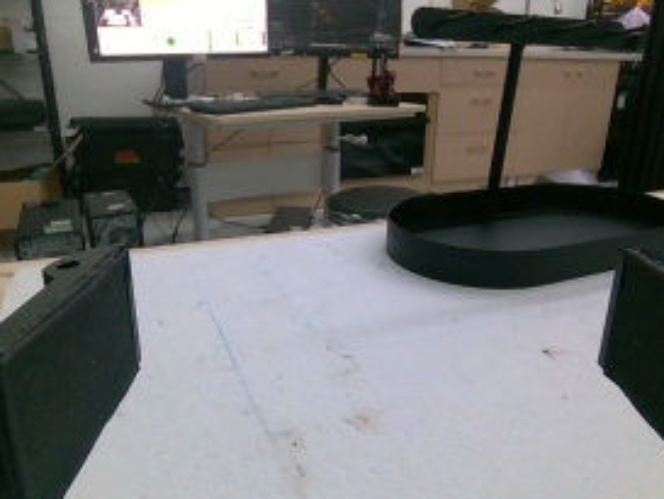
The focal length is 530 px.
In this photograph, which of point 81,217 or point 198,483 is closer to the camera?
point 198,483

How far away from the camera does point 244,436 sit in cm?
23.6

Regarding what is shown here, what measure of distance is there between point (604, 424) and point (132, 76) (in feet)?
10.104

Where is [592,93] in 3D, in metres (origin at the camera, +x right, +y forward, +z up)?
(1.569, 3.210, 0.941)

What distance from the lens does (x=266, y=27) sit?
1827mm

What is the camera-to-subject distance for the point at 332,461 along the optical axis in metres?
0.223

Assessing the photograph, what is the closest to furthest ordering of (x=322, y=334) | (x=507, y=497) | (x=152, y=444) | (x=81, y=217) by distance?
(x=507, y=497)
(x=152, y=444)
(x=322, y=334)
(x=81, y=217)

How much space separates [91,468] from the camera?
0.215 meters

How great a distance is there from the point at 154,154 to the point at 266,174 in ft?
2.878

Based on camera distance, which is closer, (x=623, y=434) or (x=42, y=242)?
(x=623, y=434)

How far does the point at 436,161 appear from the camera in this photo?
3.050 metres

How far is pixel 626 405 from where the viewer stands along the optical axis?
26.3 centimetres

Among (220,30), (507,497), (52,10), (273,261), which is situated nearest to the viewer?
(507,497)

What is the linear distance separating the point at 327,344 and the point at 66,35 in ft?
9.876

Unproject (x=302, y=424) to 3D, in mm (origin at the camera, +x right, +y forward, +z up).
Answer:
(-14, 245, -81)

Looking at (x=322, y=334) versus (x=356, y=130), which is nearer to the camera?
(x=322, y=334)

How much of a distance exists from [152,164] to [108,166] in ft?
0.697

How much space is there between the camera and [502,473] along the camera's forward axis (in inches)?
8.62

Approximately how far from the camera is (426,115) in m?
2.948

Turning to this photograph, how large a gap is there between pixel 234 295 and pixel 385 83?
5.396 ft

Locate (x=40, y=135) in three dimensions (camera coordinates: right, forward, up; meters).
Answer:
(-1.572, 2.777, 0.616)

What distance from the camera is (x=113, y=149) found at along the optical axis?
257.6 centimetres

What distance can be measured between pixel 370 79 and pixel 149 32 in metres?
0.748
